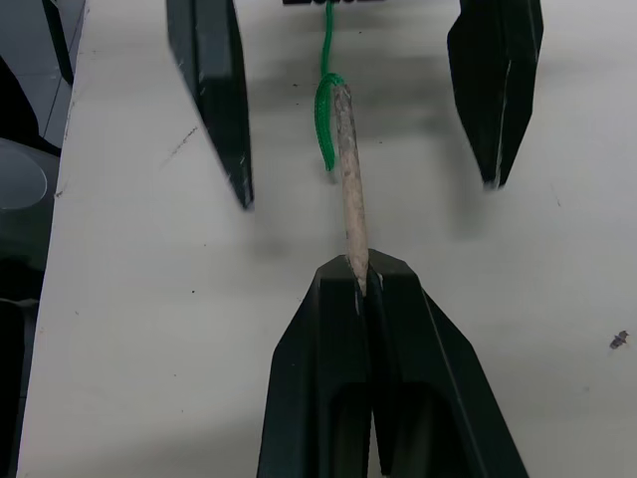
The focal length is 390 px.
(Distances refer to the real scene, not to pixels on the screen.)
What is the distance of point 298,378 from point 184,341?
0.059 m

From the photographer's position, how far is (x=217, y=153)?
0.303 feet

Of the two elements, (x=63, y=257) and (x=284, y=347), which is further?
(x=63, y=257)

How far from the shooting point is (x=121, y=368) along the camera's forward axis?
4.09 inches

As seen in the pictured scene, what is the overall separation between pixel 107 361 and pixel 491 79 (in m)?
0.126

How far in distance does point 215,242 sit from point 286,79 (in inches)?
2.67

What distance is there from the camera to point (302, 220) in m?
0.123

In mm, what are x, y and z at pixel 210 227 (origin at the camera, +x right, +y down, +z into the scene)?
(-34, -3, 123)

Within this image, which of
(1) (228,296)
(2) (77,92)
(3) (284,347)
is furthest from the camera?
(2) (77,92)

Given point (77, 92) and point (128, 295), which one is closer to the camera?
point (128, 295)

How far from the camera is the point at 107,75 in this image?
0.154 metres

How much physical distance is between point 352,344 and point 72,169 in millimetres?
121

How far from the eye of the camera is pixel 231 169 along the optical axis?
0.306 feet

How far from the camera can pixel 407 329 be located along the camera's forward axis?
0.214ft

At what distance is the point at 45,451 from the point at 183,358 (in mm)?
38

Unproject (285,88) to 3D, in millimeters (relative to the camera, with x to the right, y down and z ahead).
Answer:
(-12, -54, 143)

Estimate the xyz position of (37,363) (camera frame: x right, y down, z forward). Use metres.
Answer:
(-0.076, 0.035, 0.104)

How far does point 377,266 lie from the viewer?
80 mm

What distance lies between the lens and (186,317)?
0.111 metres

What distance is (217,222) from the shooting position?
0.124m

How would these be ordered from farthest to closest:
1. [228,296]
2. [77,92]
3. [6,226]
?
[6,226] → [77,92] → [228,296]

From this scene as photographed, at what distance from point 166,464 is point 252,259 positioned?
57 mm

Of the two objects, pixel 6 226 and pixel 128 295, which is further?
pixel 6 226
